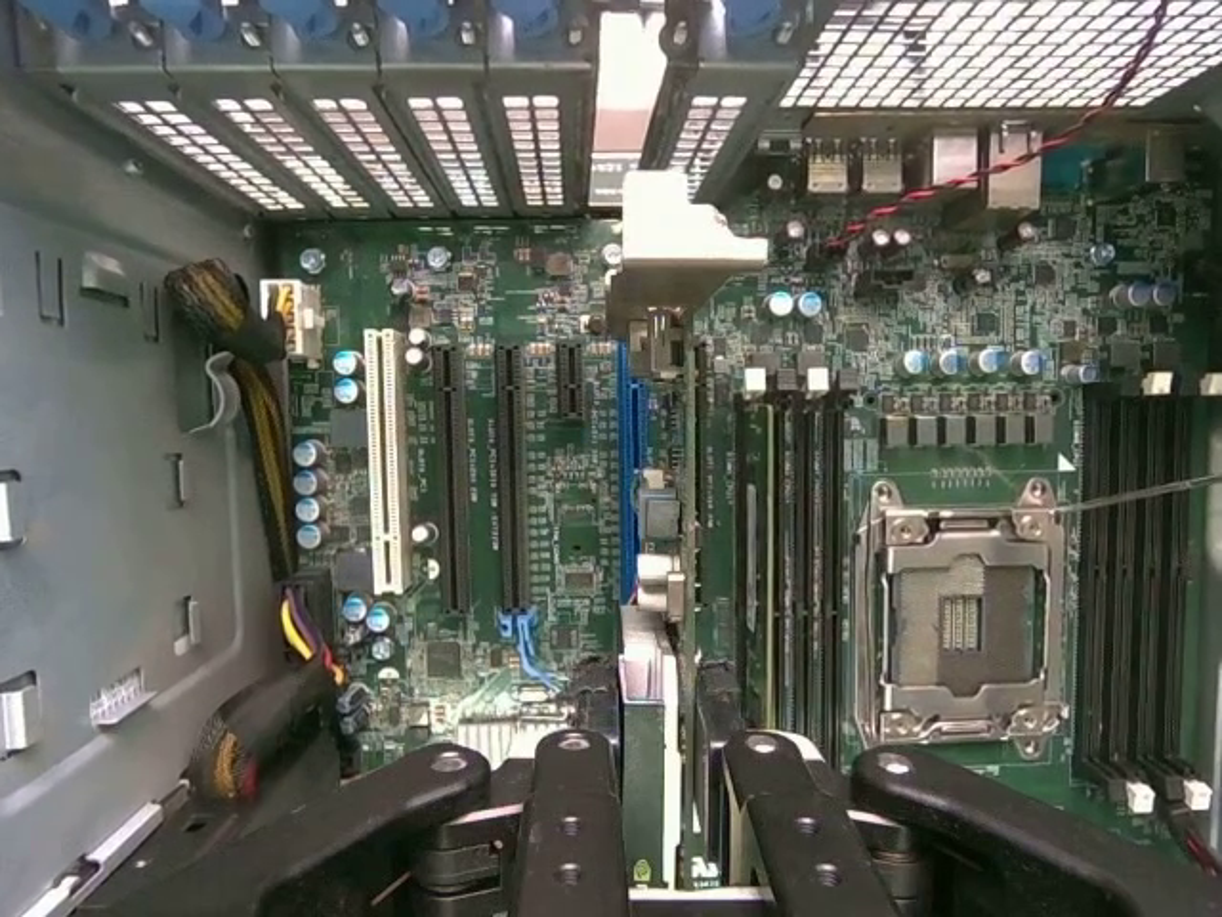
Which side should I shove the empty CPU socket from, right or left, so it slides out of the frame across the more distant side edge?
right
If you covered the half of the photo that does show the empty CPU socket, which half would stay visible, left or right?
left
